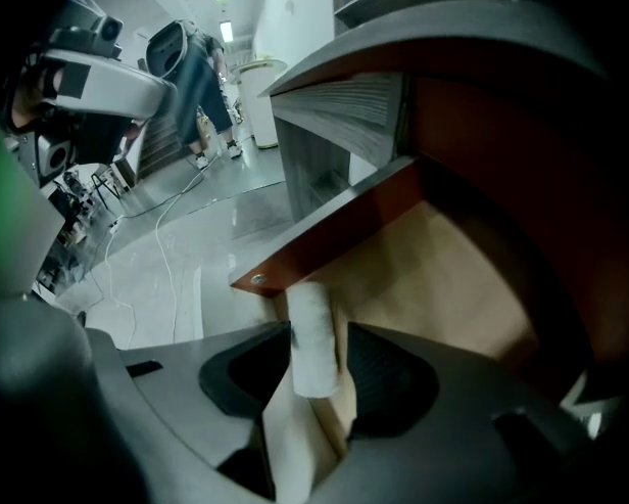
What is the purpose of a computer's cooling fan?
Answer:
It moves air through the computer to carry heat away from its components.
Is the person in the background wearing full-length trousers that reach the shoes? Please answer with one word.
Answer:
No
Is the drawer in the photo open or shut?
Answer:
The drawer is open.
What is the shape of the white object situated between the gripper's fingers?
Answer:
It is roughly cylindrical.
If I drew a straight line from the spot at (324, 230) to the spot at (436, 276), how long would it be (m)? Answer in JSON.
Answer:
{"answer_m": 0.088}
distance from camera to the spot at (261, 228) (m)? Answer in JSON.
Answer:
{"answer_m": 0.958}
